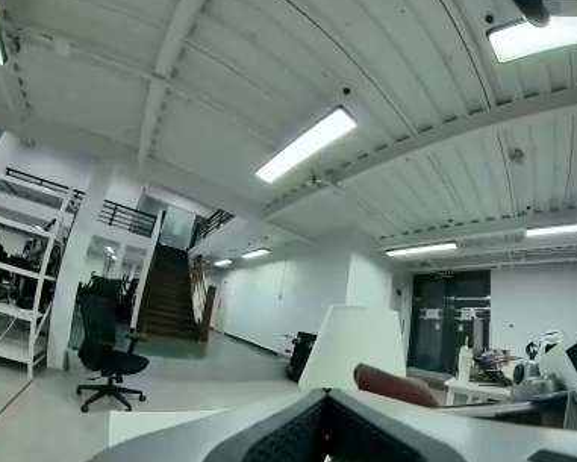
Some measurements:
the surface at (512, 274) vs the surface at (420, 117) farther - the surface at (512, 274)
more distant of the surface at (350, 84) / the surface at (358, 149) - the surface at (358, 149)
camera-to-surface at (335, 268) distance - 3.81m
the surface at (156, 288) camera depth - 5.06m
